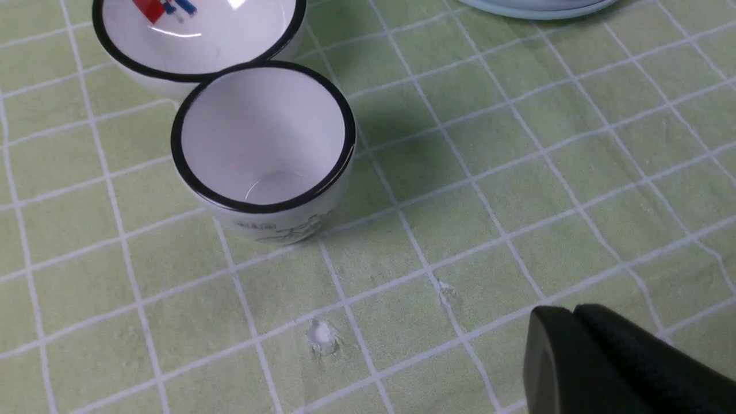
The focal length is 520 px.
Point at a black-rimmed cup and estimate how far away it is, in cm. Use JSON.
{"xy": [264, 128], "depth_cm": 25.7}
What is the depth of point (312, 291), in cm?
26.8
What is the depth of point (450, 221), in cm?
28.8
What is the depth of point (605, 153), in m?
0.311
